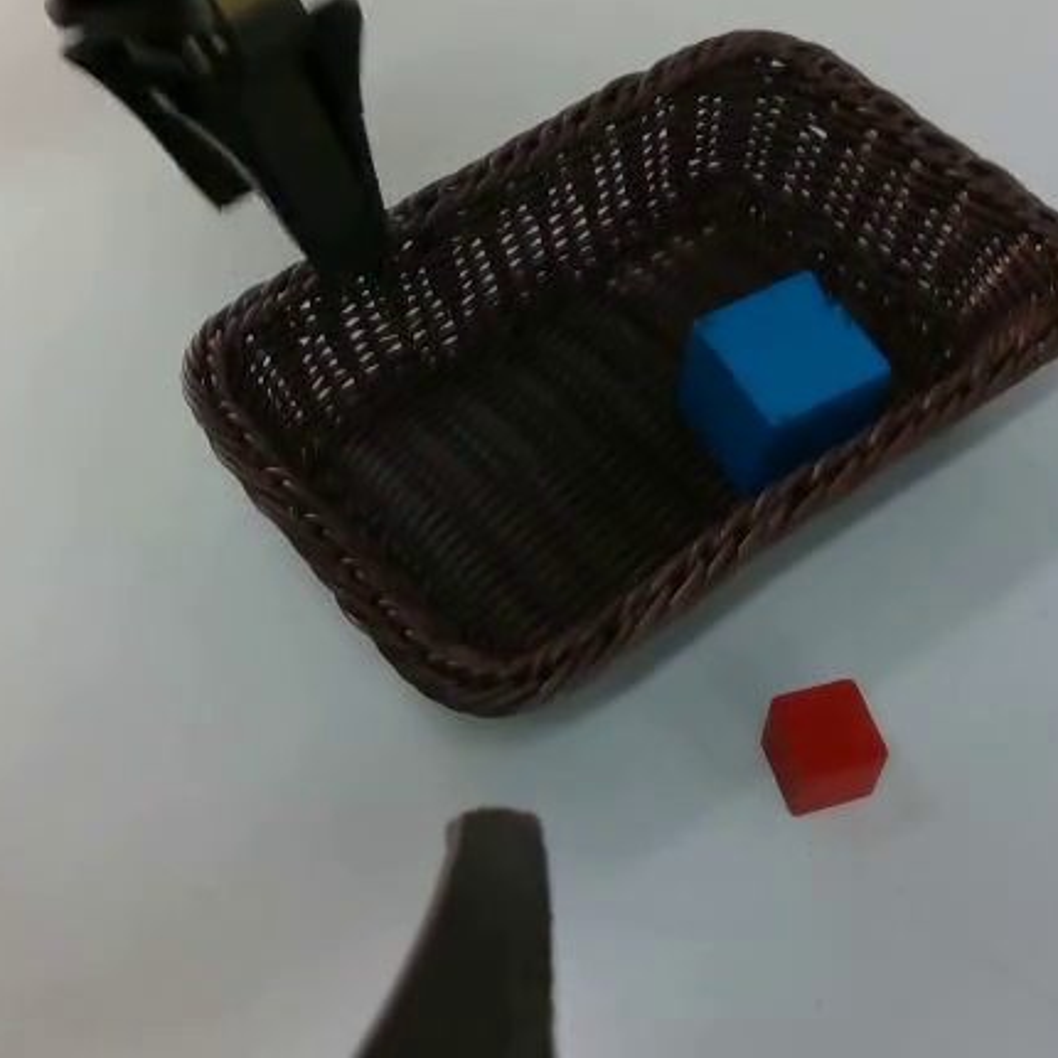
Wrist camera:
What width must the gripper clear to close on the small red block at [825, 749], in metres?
Around 0.036 m
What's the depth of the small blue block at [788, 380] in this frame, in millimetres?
Around 505 mm
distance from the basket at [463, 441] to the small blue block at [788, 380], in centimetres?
Around 12.5 cm
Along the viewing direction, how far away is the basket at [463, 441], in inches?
Around 22.3 in
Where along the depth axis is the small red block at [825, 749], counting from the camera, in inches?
Around 18.4 in
